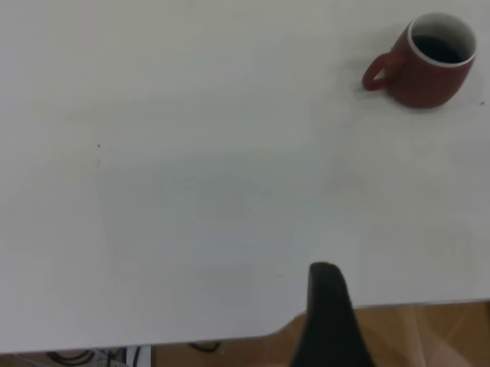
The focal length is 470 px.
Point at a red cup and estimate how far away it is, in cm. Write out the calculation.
Position in the image: (421, 80)
Edge pixels: (398, 39), (454, 93)
Size in the image = sqrt((454 - 398)**2 + (93 - 39)**2) = 78 px
Physical size ~ 9.6 cm
Distance = focal length * physical size / size in the image = 470 * 9.6 / 78 = 57.8 cm
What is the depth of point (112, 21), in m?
0.65
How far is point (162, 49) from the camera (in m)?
0.63
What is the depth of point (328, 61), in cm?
62.8
